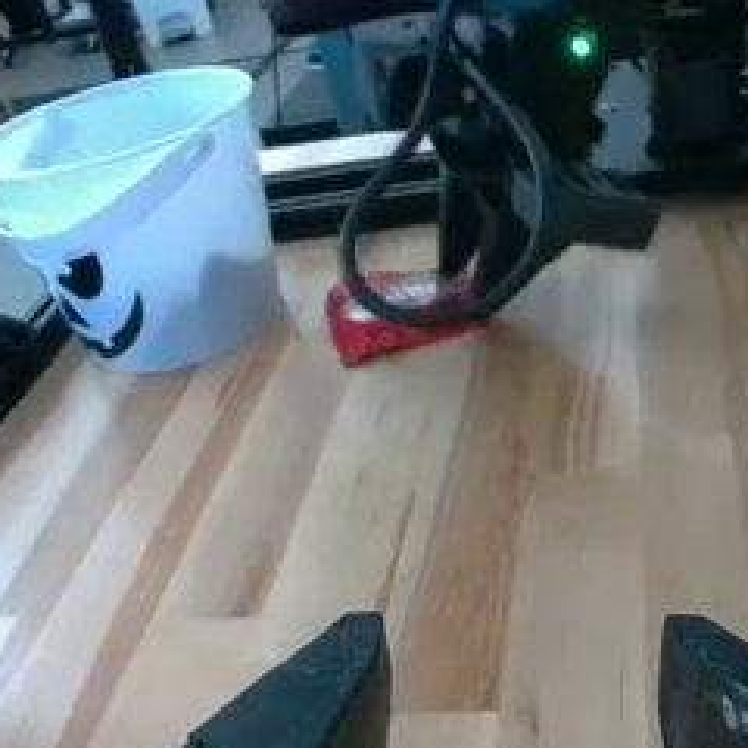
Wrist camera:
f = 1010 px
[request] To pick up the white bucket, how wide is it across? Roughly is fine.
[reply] 12 cm.
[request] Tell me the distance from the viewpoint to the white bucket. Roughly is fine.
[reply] 46 cm.
